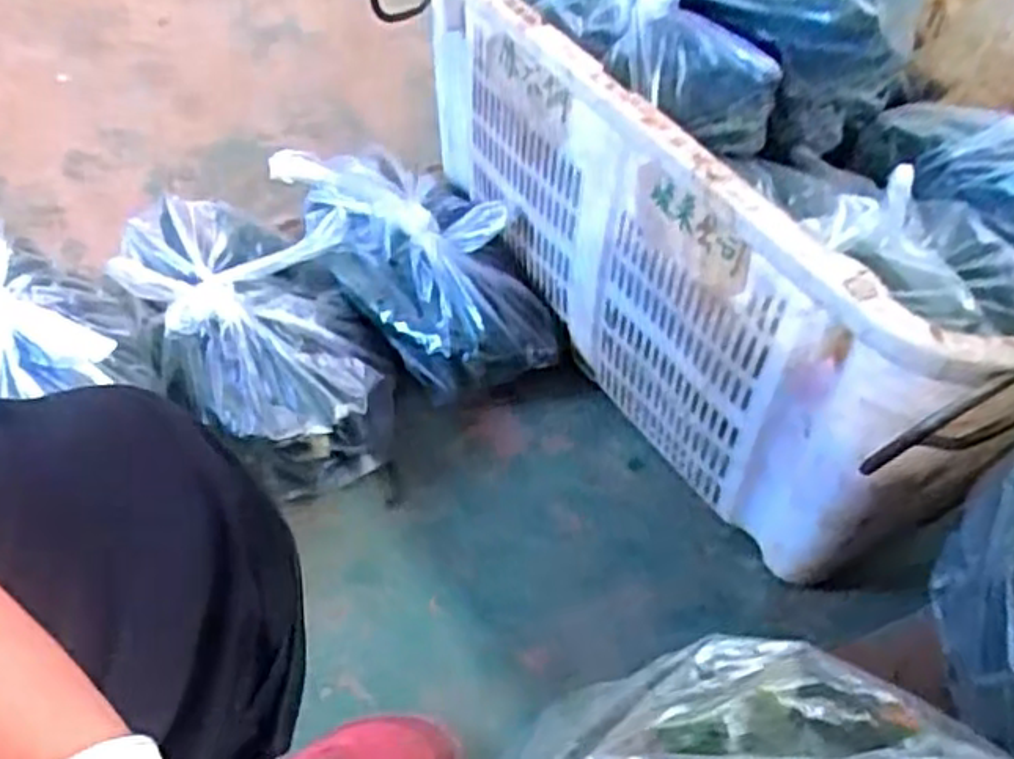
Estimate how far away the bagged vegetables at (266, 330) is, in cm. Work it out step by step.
Opposite edges: (168, 196), (323, 494)
Physical size: about 33.4 cm
Size in pixels = sqrt((323 - 168)^2 + (494 - 196)^2) = 336 px
Focal length: about 950 px
Distance = focal length * physical size / size in pixels = 950 * 33.4 / 336 = 94.4 cm
